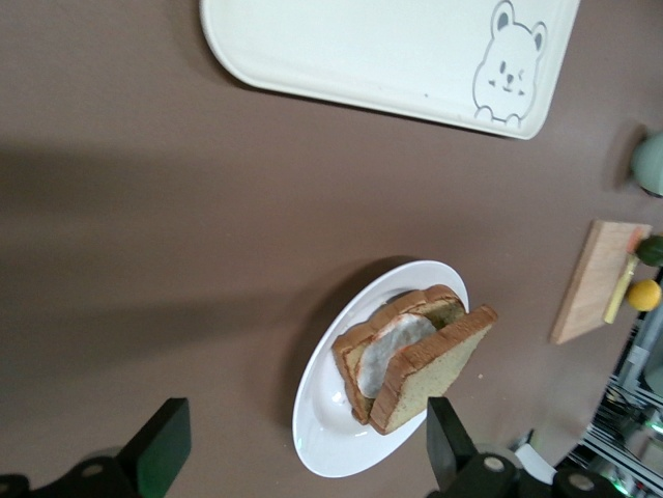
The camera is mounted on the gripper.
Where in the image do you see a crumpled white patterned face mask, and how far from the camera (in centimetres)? I can't find the crumpled white patterned face mask in this picture.
